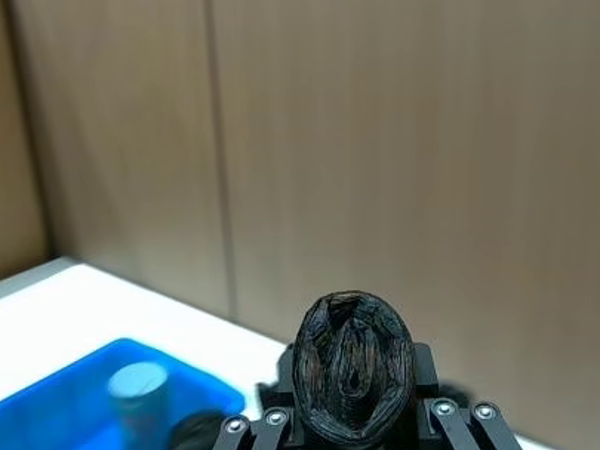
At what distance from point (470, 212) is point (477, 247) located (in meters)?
0.034

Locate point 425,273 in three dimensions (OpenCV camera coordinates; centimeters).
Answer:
(12.2, 4.6, 56.1)

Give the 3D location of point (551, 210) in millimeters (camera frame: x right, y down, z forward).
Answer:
(206, -11, 464)

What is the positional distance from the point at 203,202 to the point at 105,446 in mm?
288

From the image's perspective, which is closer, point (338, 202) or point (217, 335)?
point (338, 202)

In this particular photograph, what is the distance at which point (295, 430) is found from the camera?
0.467 ft

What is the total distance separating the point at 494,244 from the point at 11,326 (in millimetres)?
621

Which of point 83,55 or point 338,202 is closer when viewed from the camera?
point 338,202

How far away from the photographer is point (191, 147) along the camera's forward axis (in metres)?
0.707

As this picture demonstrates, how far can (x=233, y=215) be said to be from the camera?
2.306 feet

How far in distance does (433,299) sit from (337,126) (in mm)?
194

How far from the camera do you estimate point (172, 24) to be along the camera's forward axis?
0.660m

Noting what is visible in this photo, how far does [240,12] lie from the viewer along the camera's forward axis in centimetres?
59.6

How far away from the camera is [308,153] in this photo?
0.602 metres

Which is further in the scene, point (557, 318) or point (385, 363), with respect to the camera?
point (557, 318)

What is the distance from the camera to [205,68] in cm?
65.1

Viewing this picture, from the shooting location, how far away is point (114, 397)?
517 mm
